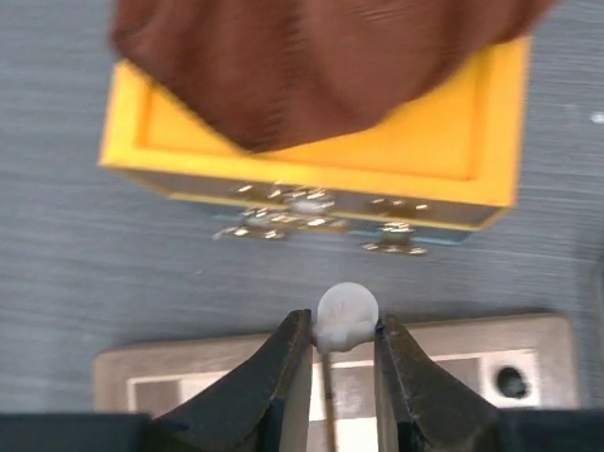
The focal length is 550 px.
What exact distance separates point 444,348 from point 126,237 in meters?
0.222

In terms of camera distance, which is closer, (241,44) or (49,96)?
(241,44)

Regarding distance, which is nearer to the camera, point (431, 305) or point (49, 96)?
point (431, 305)

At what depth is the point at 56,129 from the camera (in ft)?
1.303

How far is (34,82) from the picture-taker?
15.88 inches

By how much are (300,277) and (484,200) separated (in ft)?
0.583

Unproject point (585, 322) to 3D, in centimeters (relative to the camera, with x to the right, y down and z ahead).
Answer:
(17.9, 6.1, 32.6)

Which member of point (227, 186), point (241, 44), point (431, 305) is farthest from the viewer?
point (431, 305)

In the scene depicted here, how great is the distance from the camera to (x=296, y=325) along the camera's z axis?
0.132 metres

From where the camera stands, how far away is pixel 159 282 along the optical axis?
0.373 meters

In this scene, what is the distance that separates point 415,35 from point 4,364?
354 mm

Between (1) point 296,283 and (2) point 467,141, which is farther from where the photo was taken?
(1) point 296,283

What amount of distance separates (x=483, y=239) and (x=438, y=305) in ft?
0.168

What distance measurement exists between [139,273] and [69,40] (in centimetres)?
17.1

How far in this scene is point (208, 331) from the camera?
1.196 ft

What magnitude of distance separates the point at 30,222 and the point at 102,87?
0.346 ft

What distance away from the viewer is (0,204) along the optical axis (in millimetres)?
398

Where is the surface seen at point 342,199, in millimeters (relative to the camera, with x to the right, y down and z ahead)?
(18, -11, 235)

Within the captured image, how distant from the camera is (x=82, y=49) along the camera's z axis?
39.9 centimetres

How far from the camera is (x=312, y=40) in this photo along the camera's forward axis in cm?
19.0

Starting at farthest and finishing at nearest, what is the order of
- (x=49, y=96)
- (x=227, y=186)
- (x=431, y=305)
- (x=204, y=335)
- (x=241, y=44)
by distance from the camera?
(x=49, y=96) → (x=204, y=335) → (x=431, y=305) → (x=227, y=186) → (x=241, y=44)

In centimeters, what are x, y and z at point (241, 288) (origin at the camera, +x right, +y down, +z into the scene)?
(-3.9, 4.2, 36.4)

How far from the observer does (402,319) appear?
345 millimetres
